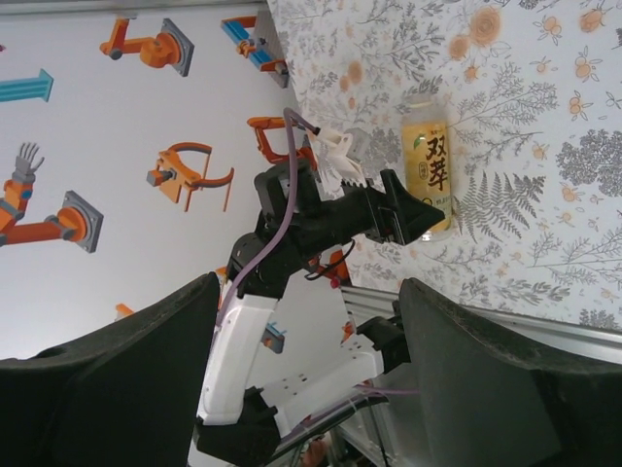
[request] how much do we shift the wrist sideways to center the fingers on the yellow-orange juice bottle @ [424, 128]
Give it in inches. Number only. Use signs: + is right.
[reply] 5.9
[request] Along the gripper's forward direction, how far do the fingertips have left to the yellow-orange juice bottle (inches)? Number only.
[reply] 14.2
